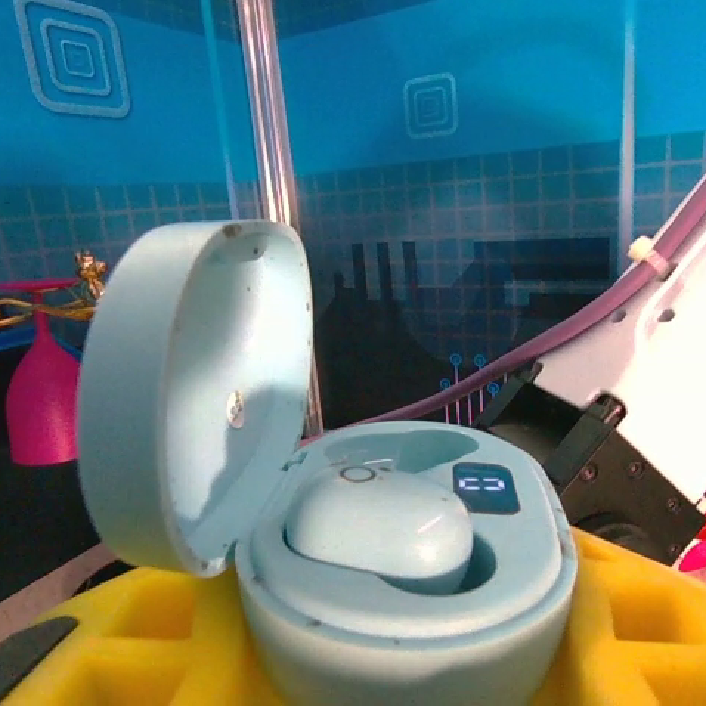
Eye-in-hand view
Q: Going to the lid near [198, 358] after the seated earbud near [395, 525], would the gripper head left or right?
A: left
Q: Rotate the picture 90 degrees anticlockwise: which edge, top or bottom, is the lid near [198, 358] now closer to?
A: bottom
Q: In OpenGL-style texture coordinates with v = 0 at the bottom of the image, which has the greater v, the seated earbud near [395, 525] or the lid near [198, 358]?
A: the lid
